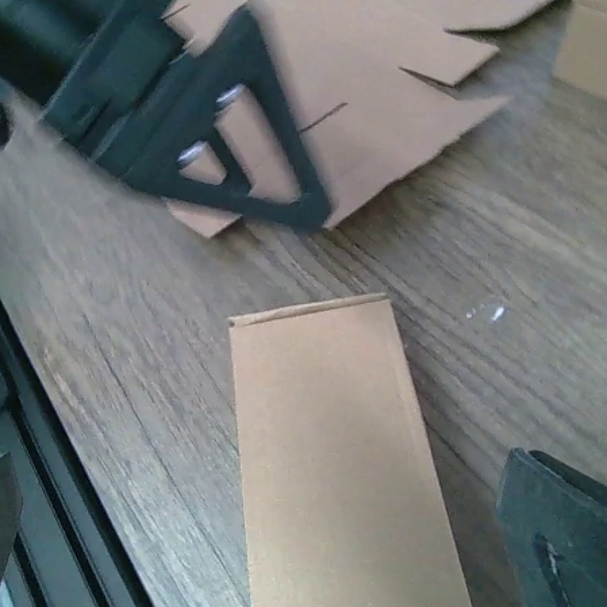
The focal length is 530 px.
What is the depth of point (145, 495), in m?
0.309
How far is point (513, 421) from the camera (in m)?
0.292
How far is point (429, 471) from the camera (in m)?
0.236
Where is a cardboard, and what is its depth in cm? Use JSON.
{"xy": [350, 536], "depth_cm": 22.8}
